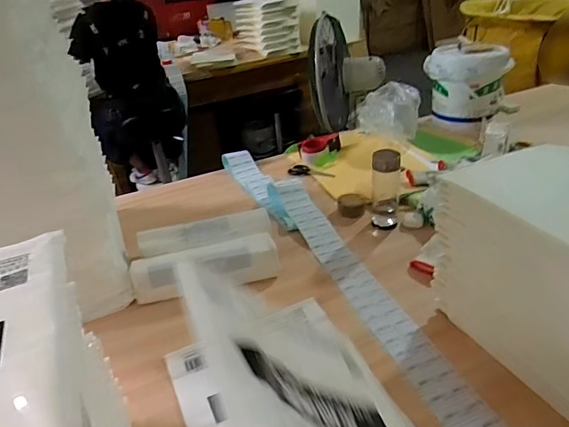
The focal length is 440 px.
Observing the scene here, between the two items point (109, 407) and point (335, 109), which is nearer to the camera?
point (109, 407)

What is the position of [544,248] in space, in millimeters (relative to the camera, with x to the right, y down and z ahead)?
(321, 43, 543)

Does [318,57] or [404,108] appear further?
[318,57]

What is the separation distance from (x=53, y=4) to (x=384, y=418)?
237.1cm

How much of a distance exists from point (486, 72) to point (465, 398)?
1102 millimetres

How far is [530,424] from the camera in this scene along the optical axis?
0.702 metres

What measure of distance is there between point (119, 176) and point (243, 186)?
153.4cm

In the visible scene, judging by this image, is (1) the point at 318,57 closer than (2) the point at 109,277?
No

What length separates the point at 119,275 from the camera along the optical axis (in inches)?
34.11

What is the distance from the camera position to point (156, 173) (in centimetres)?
253.5

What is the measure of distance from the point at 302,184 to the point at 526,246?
2.375 ft

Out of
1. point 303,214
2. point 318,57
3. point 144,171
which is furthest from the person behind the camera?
point 144,171

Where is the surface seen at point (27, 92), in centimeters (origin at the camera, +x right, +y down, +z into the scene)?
(-38.4, -18.0, 65.6)

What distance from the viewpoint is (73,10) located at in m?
2.147

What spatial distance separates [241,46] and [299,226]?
204.3 cm

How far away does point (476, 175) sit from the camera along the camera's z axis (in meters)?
0.839

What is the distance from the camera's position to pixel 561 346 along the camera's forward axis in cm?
57.8

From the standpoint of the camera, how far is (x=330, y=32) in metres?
1.533

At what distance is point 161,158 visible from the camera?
88.89 inches

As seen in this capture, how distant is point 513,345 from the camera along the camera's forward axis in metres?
0.662

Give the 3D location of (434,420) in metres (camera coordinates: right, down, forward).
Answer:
(0.219, 0.301, 0.640)

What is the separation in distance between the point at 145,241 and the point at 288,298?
1.124ft

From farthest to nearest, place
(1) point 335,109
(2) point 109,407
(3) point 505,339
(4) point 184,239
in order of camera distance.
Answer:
1. (1) point 335,109
2. (4) point 184,239
3. (3) point 505,339
4. (2) point 109,407
